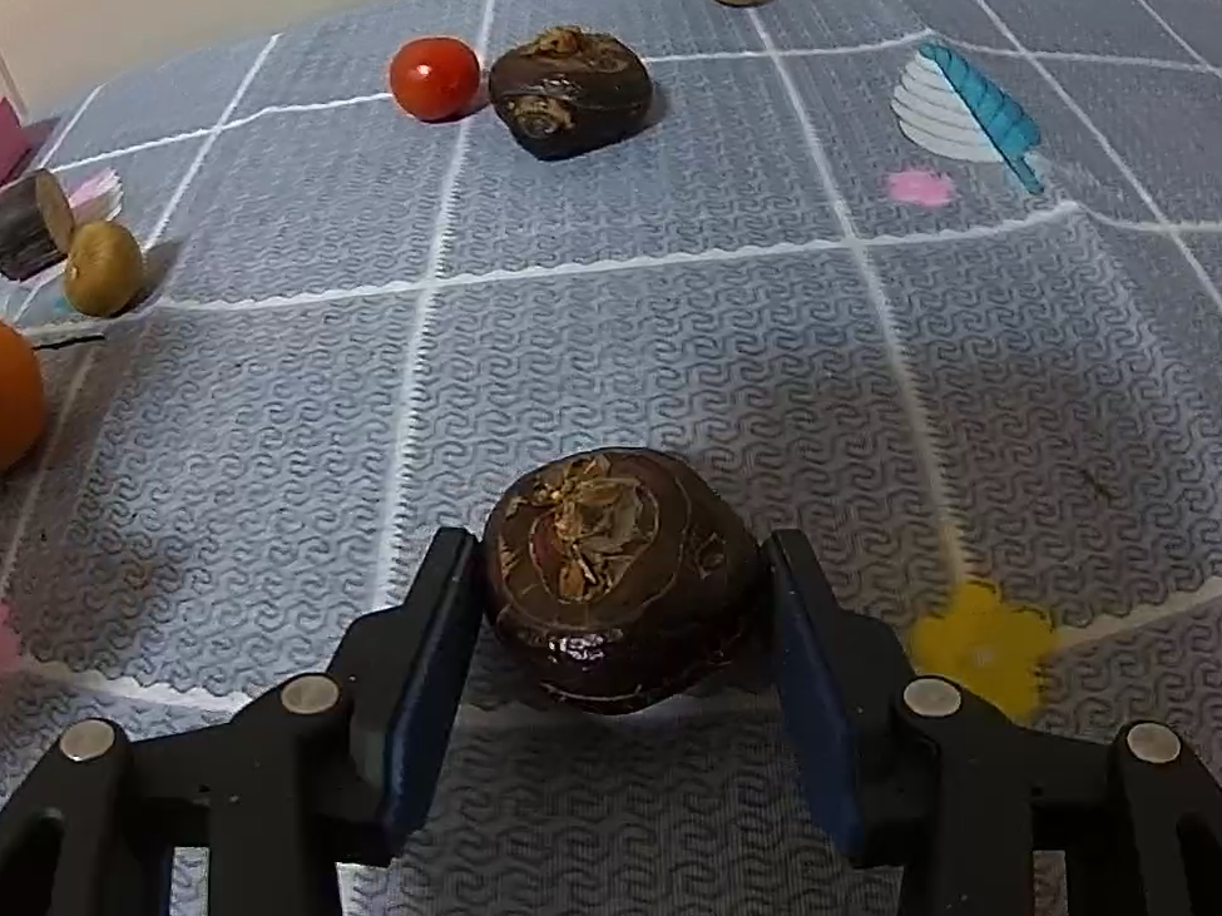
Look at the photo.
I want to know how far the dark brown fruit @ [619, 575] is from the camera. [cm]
It's about 10.4 cm away.
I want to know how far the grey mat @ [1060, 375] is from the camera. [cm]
It's about 14.9 cm away.
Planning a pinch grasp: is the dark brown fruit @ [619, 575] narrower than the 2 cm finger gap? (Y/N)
N
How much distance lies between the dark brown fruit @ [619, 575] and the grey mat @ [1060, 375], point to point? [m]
approx 0.109 m
